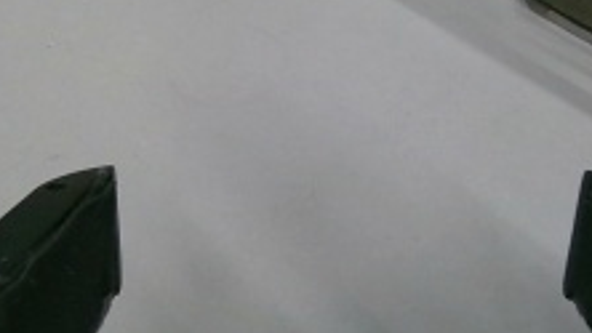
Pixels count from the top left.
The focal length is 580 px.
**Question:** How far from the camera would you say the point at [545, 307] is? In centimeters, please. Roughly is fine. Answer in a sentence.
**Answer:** From the lens, the point at [545, 307] is about 14 centimeters away.

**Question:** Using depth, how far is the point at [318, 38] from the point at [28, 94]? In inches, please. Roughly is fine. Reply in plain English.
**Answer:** Straight-line distance, the point at [318, 38] to the point at [28, 94]: 4 inches.

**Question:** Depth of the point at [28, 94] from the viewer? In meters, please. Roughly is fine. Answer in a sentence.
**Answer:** Measured from the camera, the point at [28, 94] is 0.17 meters away.

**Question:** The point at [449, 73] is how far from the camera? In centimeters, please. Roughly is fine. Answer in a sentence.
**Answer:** The estimated depth of the point at [449, 73] from the camera is 18 centimeters.

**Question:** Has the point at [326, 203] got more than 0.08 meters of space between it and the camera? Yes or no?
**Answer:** Yes

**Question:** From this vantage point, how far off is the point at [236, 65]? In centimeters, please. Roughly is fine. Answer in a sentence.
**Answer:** The estimated depth of the point at [236, 65] from the camera is 18 centimeters.

